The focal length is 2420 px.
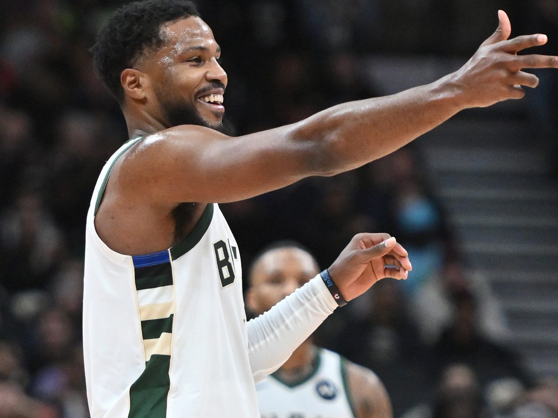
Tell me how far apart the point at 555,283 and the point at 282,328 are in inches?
782

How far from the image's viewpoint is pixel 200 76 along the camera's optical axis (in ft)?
24.9

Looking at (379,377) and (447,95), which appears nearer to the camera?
(447,95)

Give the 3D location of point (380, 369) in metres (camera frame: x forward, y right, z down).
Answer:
(22.01, 0.93, 1.46)

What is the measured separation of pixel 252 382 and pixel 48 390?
41.8 ft

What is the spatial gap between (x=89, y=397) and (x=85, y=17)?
1948 centimetres

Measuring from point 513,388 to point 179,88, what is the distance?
13.7 m

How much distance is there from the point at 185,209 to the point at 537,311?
20.4m

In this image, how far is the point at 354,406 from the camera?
12.1 meters

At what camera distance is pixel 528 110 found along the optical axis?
31803 mm

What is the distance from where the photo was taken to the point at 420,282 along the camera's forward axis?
78.5 feet

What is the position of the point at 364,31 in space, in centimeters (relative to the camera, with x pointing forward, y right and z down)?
(3022, 106, -221)

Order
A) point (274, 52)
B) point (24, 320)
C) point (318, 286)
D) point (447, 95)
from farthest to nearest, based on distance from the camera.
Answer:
point (274, 52)
point (24, 320)
point (318, 286)
point (447, 95)

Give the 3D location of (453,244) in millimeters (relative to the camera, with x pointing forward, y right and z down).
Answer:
(24502, 1770, 361)

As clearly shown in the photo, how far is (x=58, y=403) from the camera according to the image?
1940 centimetres

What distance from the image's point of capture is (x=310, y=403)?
1200 cm

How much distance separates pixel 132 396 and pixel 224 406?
28 centimetres

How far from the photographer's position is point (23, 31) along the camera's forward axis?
26541mm

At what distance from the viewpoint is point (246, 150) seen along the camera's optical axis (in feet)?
21.4

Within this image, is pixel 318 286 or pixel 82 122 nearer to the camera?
pixel 318 286

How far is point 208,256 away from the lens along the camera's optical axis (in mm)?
7326

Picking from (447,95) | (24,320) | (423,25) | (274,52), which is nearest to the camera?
(447,95)

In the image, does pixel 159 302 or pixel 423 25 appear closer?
pixel 159 302
